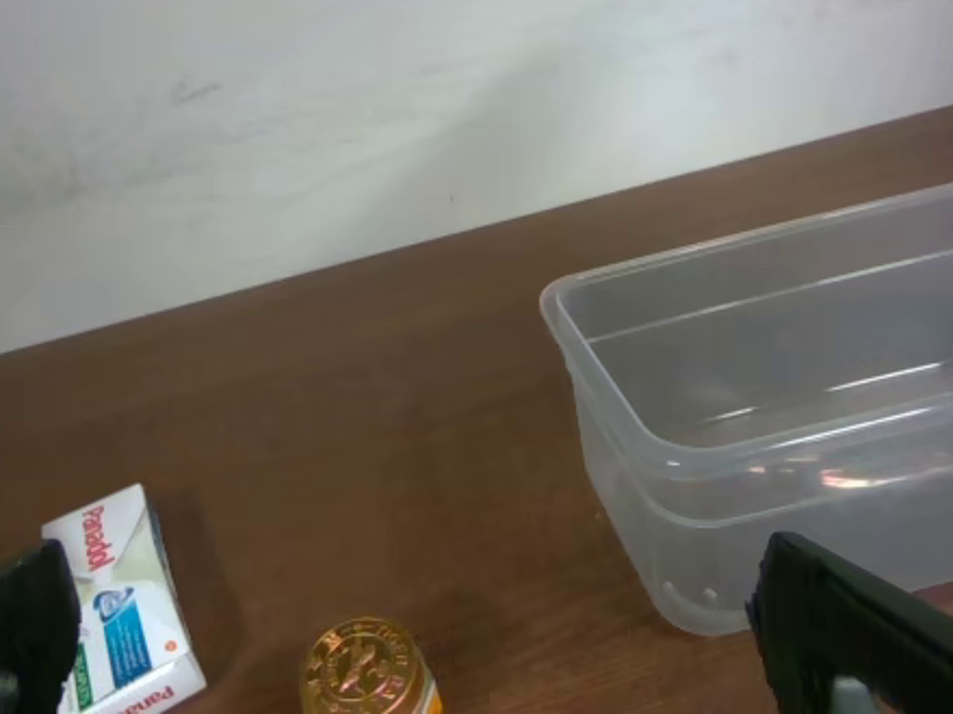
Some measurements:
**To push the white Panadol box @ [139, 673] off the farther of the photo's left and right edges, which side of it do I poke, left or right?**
left

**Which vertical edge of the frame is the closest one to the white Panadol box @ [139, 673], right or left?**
left

